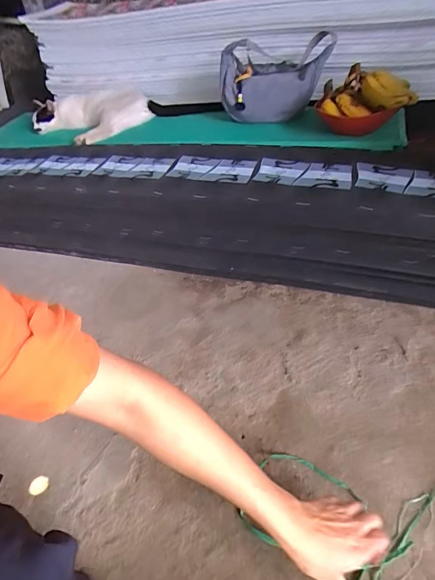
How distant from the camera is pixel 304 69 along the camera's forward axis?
1.042 m

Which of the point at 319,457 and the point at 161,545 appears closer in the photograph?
the point at 161,545

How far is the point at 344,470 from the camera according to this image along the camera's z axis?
51.1 cm

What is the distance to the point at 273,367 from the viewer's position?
653 millimetres

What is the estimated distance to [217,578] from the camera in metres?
0.437

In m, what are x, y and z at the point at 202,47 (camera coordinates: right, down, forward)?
(-0.047, -0.747, 1.119)

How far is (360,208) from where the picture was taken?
0.669 metres

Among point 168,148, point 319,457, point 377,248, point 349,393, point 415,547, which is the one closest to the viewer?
point 415,547

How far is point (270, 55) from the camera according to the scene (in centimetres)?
108.9

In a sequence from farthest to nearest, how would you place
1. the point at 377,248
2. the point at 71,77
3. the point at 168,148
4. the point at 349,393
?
the point at 71,77 > the point at 168,148 > the point at 377,248 > the point at 349,393

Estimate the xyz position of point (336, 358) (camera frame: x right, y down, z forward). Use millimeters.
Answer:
(214, 124, 656)

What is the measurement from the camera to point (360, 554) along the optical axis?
1.213ft

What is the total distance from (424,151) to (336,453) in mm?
946

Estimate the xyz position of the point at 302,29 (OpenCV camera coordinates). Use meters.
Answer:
(0.245, -0.752, 1.048)

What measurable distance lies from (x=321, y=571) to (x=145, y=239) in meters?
0.713

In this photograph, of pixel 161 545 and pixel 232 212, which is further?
pixel 232 212

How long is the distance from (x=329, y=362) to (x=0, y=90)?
6.169 ft

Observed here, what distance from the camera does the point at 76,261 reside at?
3.238 ft

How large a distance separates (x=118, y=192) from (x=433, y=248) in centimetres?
64.6

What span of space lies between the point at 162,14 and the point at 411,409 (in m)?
1.282

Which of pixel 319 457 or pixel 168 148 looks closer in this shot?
pixel 319 457

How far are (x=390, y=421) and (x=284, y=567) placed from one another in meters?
0.258

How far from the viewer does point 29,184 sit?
2.973 feet
